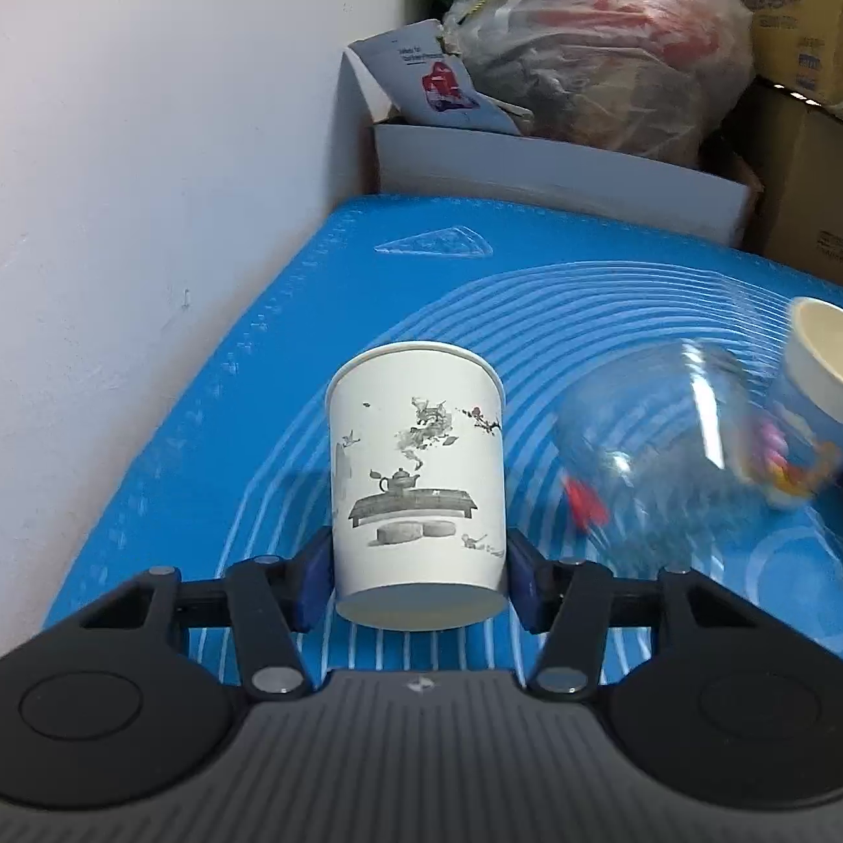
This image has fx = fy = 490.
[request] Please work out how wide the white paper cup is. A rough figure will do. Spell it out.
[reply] five centimetres
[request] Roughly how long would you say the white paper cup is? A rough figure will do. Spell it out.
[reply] nine centimetres
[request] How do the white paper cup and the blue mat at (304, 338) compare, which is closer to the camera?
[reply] the white paper cup
